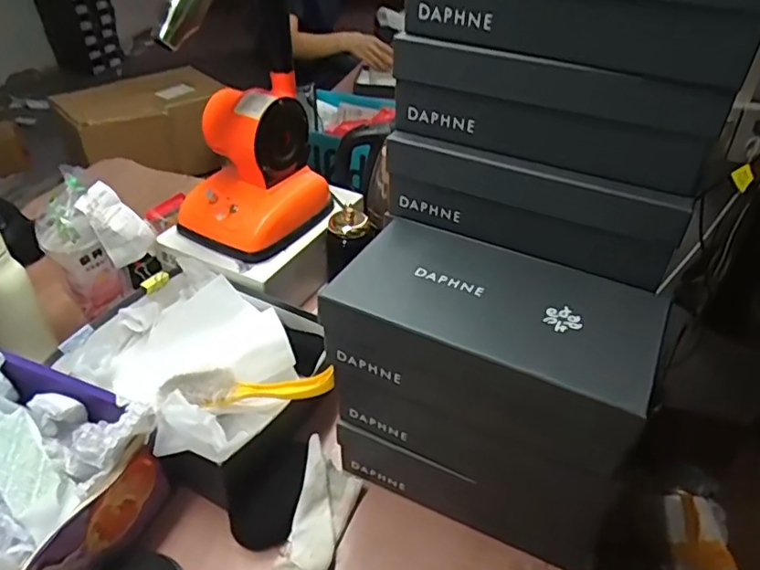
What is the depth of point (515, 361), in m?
0.517
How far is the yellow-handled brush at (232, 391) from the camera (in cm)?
69.0
